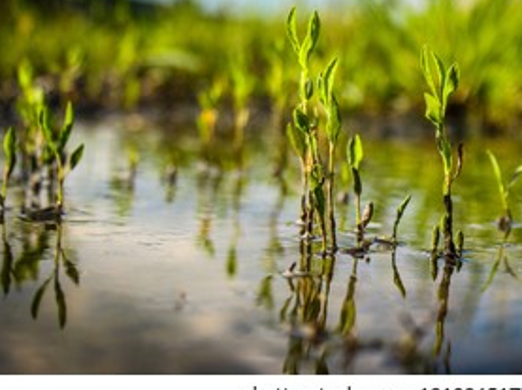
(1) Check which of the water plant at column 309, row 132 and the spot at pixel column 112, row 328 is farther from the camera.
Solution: water plant at column 309, row 132
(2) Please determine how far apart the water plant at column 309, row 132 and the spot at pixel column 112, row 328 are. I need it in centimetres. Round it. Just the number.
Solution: 18
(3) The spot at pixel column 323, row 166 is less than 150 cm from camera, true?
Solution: yes
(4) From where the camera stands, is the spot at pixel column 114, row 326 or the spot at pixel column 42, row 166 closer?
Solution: spot at pixel column 114, row 326
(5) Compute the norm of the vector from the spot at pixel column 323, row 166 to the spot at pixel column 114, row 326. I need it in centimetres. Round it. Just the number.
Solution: 17
